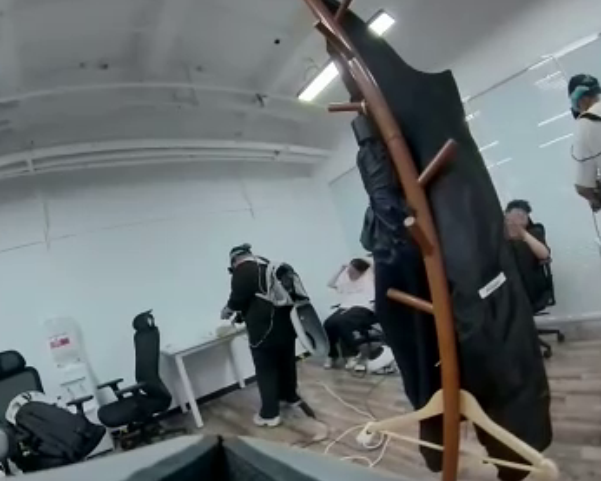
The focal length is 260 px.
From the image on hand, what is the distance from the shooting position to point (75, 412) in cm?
113.3

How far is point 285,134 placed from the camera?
13.670 ft

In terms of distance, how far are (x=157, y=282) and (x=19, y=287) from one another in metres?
1.450

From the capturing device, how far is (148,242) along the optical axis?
2591 mm

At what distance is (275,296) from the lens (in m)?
1.940

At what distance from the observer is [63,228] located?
6.688 ft

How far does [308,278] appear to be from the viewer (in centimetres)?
384.5

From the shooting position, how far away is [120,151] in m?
2.369

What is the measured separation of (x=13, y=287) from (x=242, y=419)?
102.49 inches

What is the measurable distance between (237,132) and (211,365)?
10.040ft

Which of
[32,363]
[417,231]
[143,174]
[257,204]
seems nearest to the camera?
[417,231]

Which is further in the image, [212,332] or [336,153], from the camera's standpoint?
[336,153]

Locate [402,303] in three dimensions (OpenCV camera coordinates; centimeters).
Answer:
(21.3, 12.0, 54.7)

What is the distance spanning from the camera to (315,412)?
1.890 meters

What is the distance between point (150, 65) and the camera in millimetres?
2623

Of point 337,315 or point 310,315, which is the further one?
point 337,315

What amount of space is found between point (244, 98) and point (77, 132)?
2087 mm

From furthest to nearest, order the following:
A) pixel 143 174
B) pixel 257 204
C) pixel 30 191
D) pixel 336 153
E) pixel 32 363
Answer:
pixel 336 153, pixel 257 204, pixel 143 174, pixel 30 191, pixel 32 363

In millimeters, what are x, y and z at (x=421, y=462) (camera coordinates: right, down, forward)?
(726, 1083, 1094)

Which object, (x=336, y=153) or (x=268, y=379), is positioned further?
(x=336, y=153)

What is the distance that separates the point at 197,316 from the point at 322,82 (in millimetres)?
2846

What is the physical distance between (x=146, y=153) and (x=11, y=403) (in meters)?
2.682

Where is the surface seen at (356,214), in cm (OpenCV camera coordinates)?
(83.8, -39.2, 414.9)
